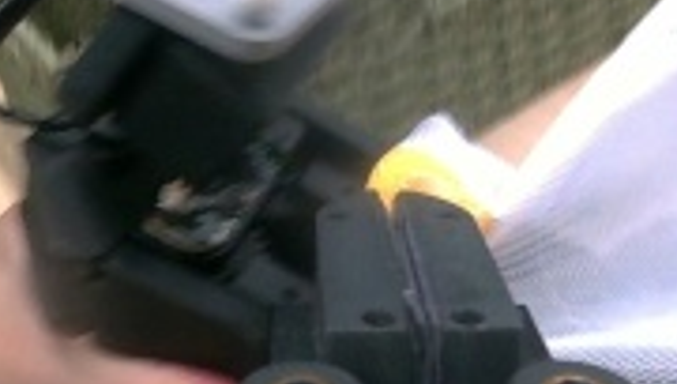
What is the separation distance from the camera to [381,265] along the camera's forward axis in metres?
0.09

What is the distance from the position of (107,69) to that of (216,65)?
2.1 centimetres

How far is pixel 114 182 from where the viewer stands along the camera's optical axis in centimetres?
15.5

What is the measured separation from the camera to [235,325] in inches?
6.00

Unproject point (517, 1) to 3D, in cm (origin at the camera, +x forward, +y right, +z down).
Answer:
(37.0, 7.9, -8.5)

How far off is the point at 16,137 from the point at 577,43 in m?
0.32

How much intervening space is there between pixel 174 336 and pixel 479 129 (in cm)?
26.1

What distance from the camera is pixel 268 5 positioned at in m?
0.12

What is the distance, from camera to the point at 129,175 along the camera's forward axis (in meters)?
0.16

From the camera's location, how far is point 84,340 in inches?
6.53

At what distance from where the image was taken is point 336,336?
8.0cm

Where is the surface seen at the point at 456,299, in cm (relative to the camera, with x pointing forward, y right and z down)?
(8.5, 1.2, 1.1)

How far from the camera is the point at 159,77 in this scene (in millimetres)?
134

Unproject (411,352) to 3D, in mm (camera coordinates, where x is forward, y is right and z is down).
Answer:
(80, 7, 16)

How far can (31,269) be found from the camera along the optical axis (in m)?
0.17
